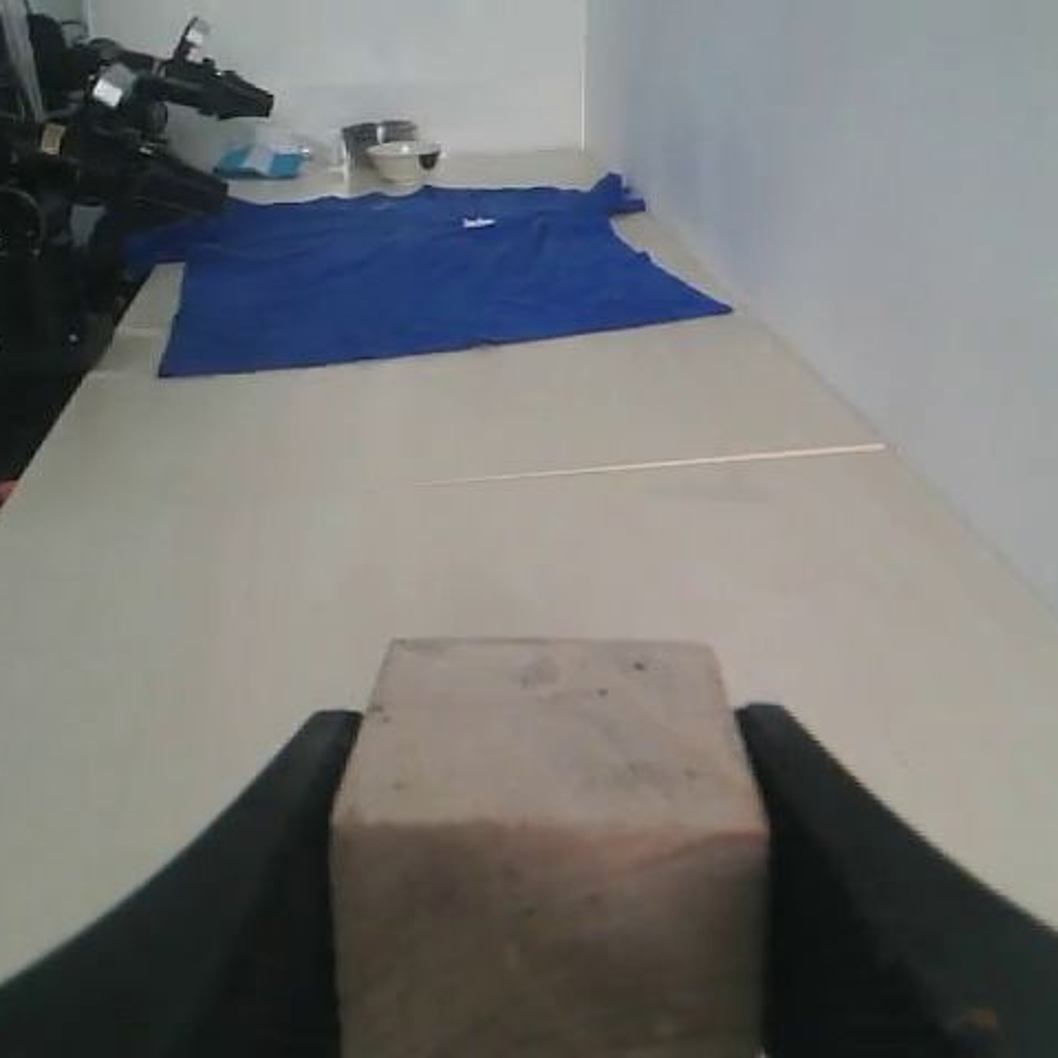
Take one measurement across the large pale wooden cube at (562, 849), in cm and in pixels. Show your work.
Physical size ~ 3.6 cm
Edge pixels: (333, 849), (768, 849)
Size in the image = 768 - 333 = 435 px
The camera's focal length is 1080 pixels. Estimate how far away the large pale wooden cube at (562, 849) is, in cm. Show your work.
Depth = focal length * physical size / size in the image = 1080 * 3.6 / 435 = 8.9 cm
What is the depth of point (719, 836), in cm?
8.9
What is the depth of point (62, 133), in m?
1.037
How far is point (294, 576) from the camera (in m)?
0.748
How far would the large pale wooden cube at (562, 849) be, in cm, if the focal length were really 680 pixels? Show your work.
Depth = focal length * physical size / size in the image = 680 * 3.6 / 435 = 5.6 cm
